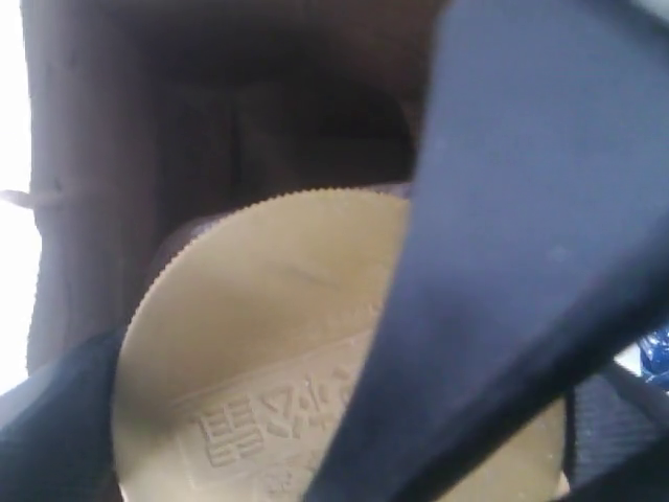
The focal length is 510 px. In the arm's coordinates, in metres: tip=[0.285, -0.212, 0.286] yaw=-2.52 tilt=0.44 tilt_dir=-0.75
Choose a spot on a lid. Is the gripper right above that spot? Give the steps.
Lid: pixel (261, 315)
Where the gripper would land: (340, 364)
Offset right in the image ≈ -0.012 m
Offset up in the image ≈ 0.014 m
Image right, in the arm's axes = (cos(yaw), sin(yaw)) = (cos(-2.52), sin(-2.52)) = (-0.813, -0.582)
Image up, in the arm's axes = (-sin(yaw), cos(yaw)) = (0.582, -0.813)
Move = offset right × image right + offset up × image up = -0.012 × (-0.813, -0.582) + 0.014 × (0.582, -0.813) = (0.018, -0.004) m
Target = tip + move = (0.285, -0.212) + (0.018, -0.004) = (0.303, -0.216) m
Length of the move = √(0.018² + (-0.004)²) = 0.018 m
Lined up (within 0.02 m)? 0.018 < 0.02, so yes
